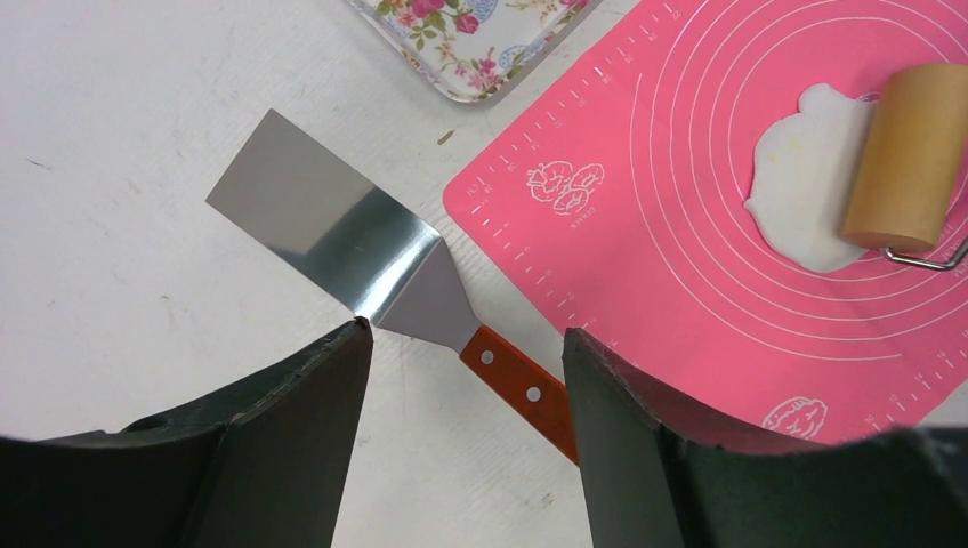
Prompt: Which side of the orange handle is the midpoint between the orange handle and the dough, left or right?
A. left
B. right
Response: B

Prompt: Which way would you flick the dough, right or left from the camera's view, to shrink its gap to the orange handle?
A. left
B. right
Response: A

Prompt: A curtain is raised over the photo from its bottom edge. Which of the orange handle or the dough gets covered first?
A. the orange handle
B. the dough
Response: A

